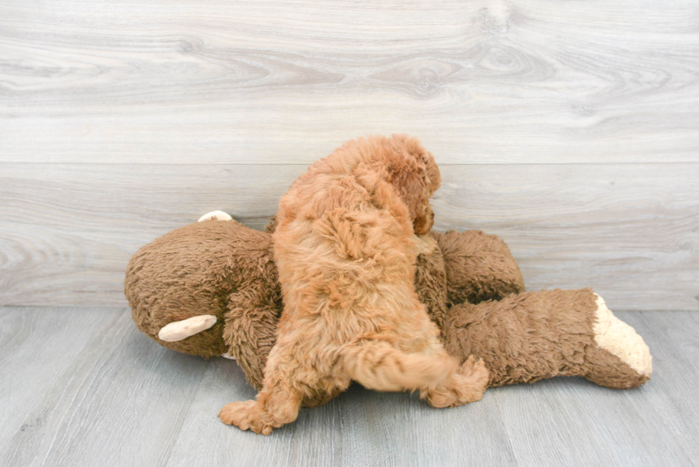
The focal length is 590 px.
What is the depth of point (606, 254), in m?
0.84
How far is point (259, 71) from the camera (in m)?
0.75
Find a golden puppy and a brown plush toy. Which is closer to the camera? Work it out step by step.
Golden puppy: pixel (356, 286), depth ≈ 58.6 cm
Brown plush toy: pixel (449, 279), depth ≈ 75.4 cm
Comparison: 58.6 < 75.4
Closer: golden puppy
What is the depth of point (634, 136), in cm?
77.8
